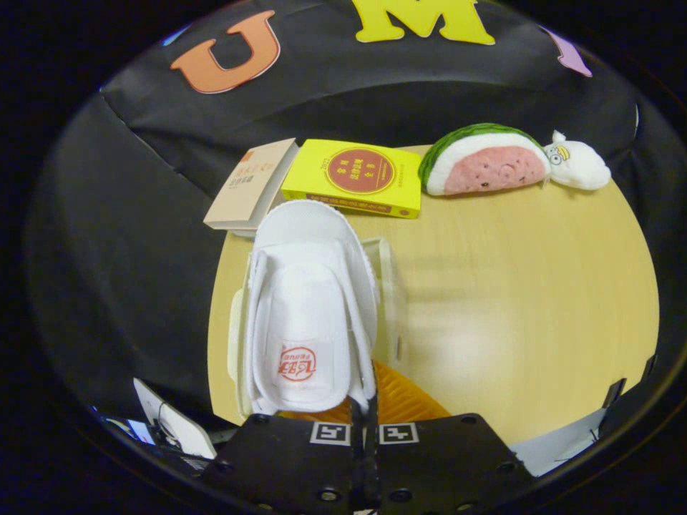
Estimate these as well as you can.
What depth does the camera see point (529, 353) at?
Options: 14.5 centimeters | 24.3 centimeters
24.3 centimeters
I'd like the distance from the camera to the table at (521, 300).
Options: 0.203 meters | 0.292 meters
0.292 meters
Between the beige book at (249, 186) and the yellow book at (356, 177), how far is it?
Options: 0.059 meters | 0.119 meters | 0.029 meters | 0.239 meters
0.239 meters
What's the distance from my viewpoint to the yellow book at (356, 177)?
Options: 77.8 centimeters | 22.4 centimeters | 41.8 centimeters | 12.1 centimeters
41.8 centimeters
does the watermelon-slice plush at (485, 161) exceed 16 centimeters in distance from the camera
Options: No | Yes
Yes
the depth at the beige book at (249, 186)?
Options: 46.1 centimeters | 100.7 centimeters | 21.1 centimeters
46.1 centimeters
